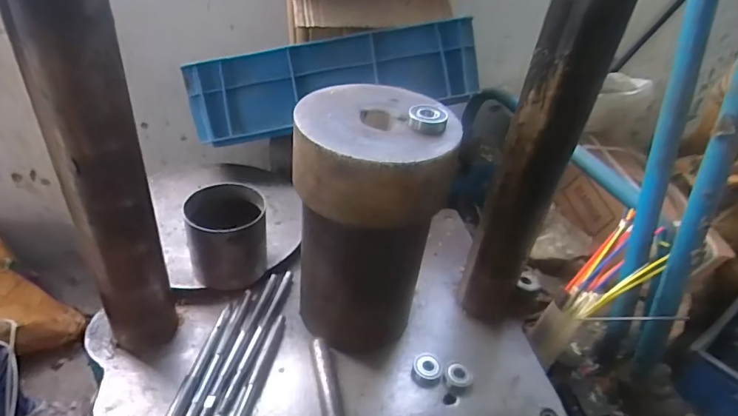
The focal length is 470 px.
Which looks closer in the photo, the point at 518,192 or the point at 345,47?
the point at 518,192

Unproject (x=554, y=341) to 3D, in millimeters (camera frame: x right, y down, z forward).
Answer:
(243, 175, 611)

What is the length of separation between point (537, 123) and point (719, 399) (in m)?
0.95

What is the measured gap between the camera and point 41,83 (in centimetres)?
31.6

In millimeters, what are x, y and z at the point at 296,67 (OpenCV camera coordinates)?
(-103, -199, 663)

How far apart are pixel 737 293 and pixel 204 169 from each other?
1174mm

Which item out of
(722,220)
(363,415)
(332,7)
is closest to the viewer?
(363,415)

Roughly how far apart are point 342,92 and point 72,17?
21.8cm

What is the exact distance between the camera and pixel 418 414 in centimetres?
46.2

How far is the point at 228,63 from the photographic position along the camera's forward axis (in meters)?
0.65

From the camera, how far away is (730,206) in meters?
1.00

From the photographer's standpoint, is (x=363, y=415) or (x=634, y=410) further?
(x=634, y=410)

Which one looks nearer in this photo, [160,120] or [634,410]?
[634,410]

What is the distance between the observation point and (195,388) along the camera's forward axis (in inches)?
17.56

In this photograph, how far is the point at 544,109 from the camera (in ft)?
1.35

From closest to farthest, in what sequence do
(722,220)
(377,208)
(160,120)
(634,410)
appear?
(377,208), (634,410), (160,120), (722,220)

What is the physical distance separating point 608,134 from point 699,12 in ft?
2.08

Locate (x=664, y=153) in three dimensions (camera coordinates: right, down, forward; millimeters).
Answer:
(318, -59, 503)

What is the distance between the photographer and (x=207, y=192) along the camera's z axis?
0.52 meters

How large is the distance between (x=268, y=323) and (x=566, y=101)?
0.38 metres

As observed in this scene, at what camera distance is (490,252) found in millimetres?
520

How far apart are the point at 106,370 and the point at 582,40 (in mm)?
529

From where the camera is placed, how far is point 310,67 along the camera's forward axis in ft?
2.19
